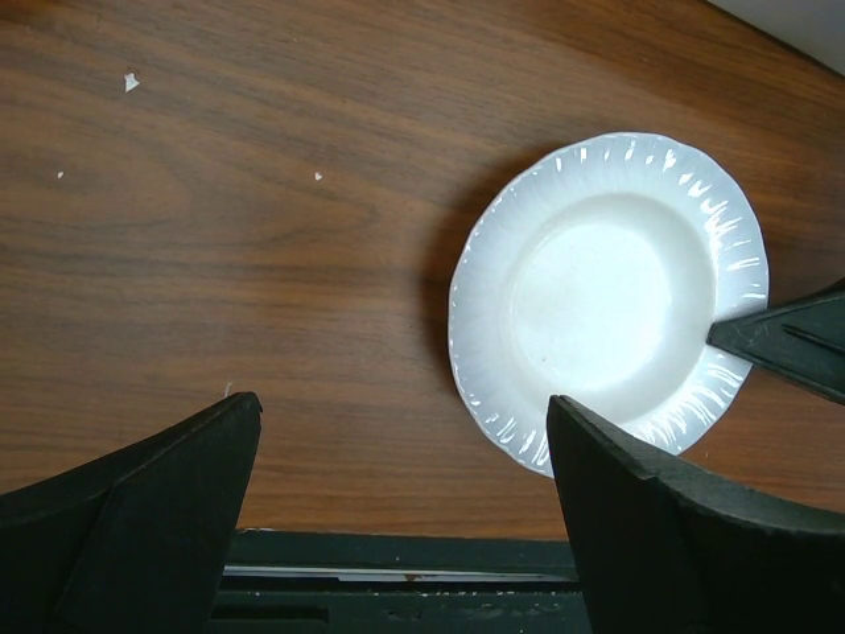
Does the cream plate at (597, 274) lie on the left-hand or right-hand side of the gripper? Answer in a sentence.

Measured against the claw, the cream plate lies right.

How far does the camera sit from the cream plate, in mm? Answer in a sentence.

The range from the camera to the cream plate is 289 mm.

